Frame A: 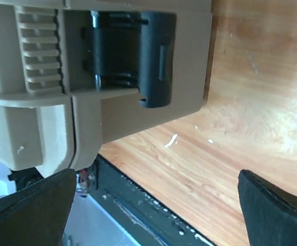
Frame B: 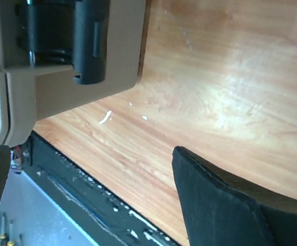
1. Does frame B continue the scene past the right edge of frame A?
yes
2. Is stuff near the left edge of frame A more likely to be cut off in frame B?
yes
